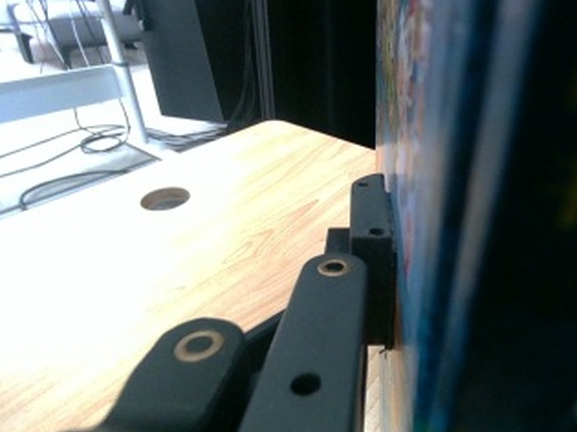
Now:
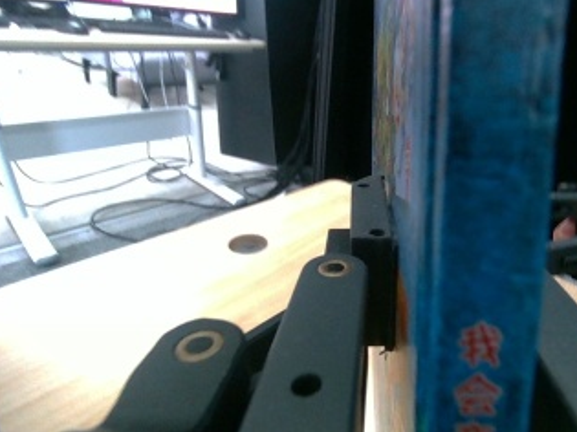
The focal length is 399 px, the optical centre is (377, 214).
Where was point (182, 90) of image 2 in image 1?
[104, 49]
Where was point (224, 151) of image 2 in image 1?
[164, 112]
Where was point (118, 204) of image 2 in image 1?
[51, 181]
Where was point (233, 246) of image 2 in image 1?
[147, 202]
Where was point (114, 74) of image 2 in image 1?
[24, 37]
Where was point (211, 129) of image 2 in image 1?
[145, 89]
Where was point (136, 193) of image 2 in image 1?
[71, 167]
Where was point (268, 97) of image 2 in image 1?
[202, 46]
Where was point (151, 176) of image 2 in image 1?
[86, 148]
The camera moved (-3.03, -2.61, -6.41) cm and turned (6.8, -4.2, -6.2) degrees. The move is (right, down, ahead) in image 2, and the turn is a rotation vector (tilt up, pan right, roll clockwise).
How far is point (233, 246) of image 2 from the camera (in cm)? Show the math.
Match in image 1: (147, 202)
Lens distortion: small
Corrected for the turn = (147, 202) rotated by (-6.8, 4.2, 6.2) degrees = (184, 227)
Shift in x = 184 - 233 = -49 px
Pixels from centre = 184 - 377 = -193 px
Depth = (focal length · move right - pixels from centre · move ahead) / shift = (399 · (-3.03) - (-193) · (-6.41)) / (-49) = (-1208.97 - 1237.13) / (-49) = -2446.1 / (-49) = 49.9 cm
